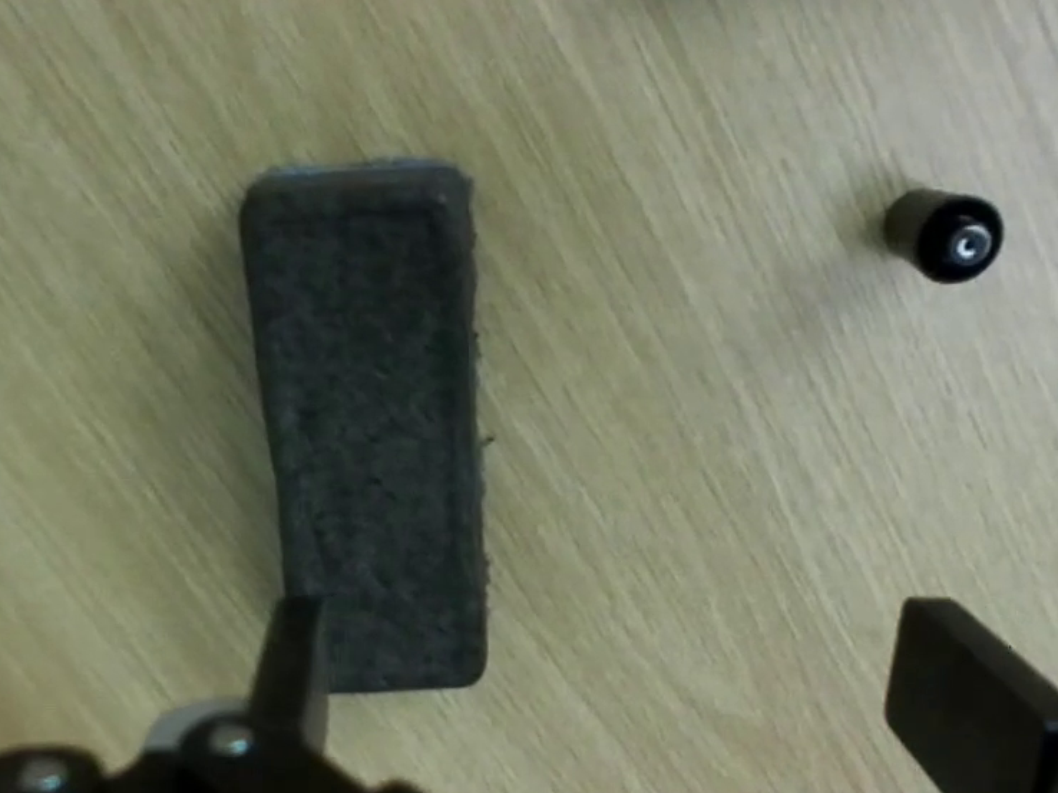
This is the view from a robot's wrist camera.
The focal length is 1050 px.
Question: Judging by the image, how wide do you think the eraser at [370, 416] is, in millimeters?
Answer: 48 mm.

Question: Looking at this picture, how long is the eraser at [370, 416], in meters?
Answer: 0.128 m.

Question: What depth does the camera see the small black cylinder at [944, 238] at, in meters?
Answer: 0.218 m.

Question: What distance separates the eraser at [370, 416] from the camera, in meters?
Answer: 0.240 m.

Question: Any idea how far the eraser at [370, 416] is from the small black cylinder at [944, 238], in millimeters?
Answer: 126 mm.

